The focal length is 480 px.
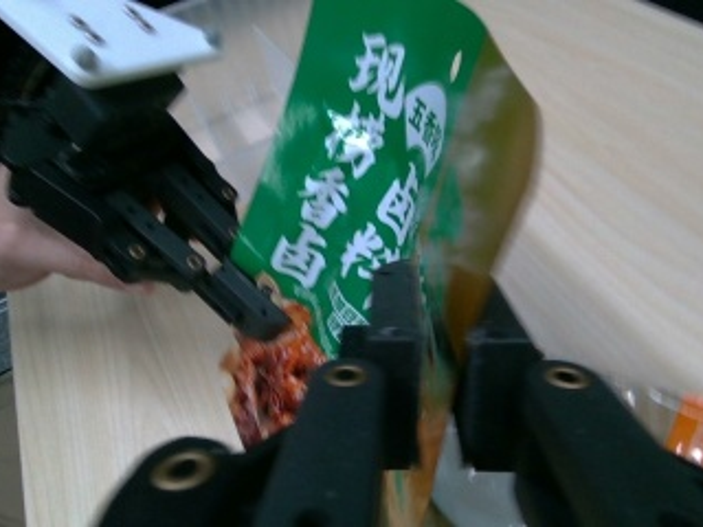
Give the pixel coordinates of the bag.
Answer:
[376, 141]

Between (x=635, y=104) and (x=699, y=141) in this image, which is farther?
(x=635, y=104)

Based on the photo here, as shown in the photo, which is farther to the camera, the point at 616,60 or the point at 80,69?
the point at 616,60

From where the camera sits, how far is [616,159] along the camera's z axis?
32.6 cm

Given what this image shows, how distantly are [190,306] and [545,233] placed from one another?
0.23 m

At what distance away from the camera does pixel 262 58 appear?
0.42m

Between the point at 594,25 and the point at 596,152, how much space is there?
7.15 inches

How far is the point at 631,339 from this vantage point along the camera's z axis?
247mm

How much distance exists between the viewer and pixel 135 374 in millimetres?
292

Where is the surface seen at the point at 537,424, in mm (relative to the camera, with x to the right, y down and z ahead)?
(24, 21, 61)

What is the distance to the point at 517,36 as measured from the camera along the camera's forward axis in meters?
0.44

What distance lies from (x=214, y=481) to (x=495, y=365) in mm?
43

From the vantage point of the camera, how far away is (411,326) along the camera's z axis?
0.250 feet

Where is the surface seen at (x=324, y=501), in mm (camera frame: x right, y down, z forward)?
(-3, 23, 46)

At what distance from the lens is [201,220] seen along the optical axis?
0.731 ft

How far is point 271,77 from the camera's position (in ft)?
1.41

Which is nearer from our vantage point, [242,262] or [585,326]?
[242,262]

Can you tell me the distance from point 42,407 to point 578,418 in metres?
0.32
